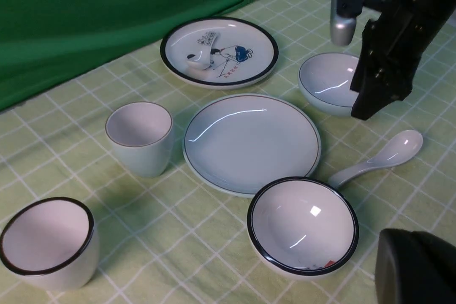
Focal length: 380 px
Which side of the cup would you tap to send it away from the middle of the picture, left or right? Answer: Right.
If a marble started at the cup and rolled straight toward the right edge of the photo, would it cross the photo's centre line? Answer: Yes.
